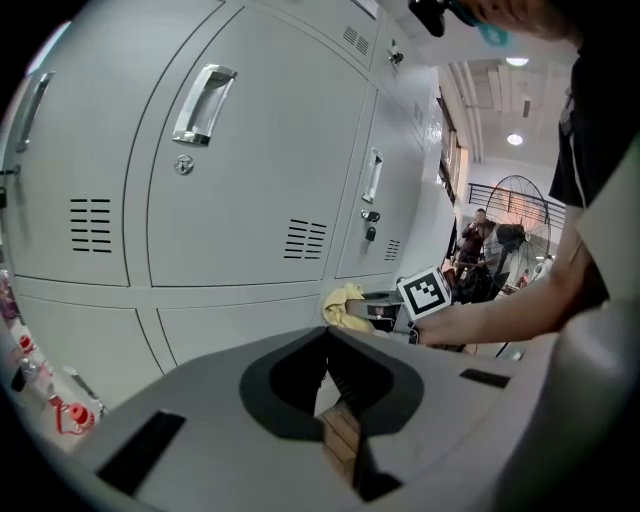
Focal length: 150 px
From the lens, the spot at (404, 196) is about 0.383 meters away.
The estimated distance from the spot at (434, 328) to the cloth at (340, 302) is 0.181 meters.
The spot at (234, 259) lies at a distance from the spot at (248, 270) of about 0.025 meters.
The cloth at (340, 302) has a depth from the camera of 0.303 meters.
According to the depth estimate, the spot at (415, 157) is 0.368 meters from the camera.
